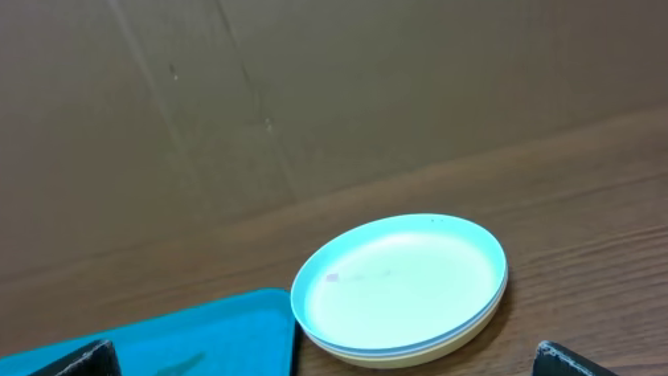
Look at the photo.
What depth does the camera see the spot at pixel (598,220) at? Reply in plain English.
About 388 millimeters.
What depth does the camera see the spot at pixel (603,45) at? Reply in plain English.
About 525 millimeters.
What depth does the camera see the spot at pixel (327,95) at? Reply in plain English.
About 587 millimeters.
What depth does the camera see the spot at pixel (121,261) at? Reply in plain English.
About 669 millimeters.
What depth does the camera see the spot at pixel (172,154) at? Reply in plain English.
About 645 millimeters.
